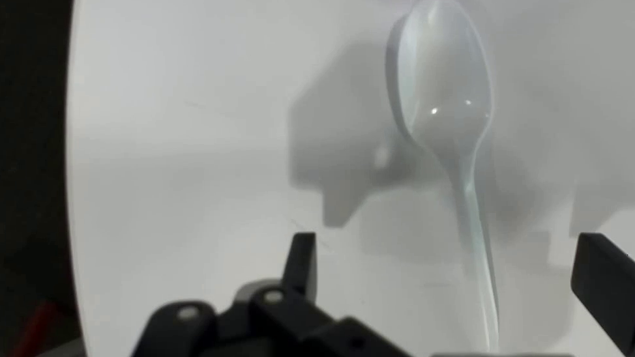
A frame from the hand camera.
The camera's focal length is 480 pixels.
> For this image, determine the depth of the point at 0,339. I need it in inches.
45.2 inches
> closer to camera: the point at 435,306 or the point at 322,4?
the point at 322,4
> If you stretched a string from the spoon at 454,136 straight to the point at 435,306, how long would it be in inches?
2.8 inches
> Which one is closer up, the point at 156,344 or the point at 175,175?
the point at 156,344
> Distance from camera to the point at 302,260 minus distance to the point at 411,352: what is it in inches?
-2.4 inches
